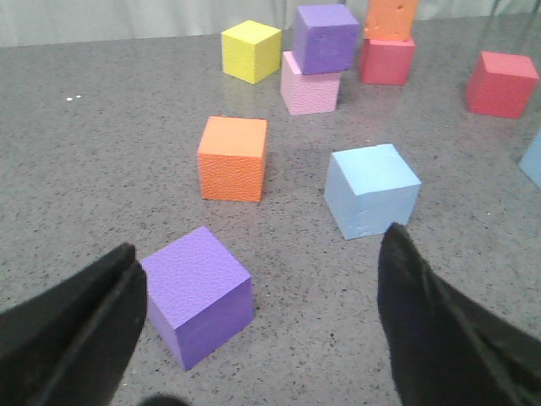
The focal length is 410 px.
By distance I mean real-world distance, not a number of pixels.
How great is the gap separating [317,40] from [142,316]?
1.367 feet

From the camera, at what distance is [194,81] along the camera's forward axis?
0.595 metres

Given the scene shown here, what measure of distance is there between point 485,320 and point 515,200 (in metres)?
0.407

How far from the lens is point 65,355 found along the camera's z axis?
7.4 centimetres

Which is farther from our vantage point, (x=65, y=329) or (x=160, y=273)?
(x=160, y=273)

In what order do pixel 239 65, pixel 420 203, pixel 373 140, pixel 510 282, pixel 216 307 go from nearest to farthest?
pixel 216 307, pixel 510 282, pixel 420 203, pixel 373 140, pixel 239 65

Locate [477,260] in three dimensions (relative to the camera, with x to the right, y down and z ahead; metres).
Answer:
(0.181, 0.068, 0.368)

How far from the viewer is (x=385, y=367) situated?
0.298 meters

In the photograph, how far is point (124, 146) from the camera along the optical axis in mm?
479

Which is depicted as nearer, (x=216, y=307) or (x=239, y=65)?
(x=216, y=307)

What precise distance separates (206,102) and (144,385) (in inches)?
14.33

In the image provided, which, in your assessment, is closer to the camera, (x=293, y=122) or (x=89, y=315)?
(x=89, y=315)

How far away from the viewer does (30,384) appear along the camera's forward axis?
0.214ft

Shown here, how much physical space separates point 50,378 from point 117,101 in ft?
1.742

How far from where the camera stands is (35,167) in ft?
1.473

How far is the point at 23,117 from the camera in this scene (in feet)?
1.708

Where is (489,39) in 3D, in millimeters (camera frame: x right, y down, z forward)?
(379, -251, 724)

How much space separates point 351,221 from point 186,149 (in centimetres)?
21.6

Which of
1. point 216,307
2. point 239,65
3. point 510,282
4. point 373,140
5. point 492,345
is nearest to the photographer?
point 492,345

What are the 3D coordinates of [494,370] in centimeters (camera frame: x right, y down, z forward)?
(3.6, 3.0, 6.8)

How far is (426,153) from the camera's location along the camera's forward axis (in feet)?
1.578

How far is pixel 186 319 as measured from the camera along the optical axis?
0.845 ft

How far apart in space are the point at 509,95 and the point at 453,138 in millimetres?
96
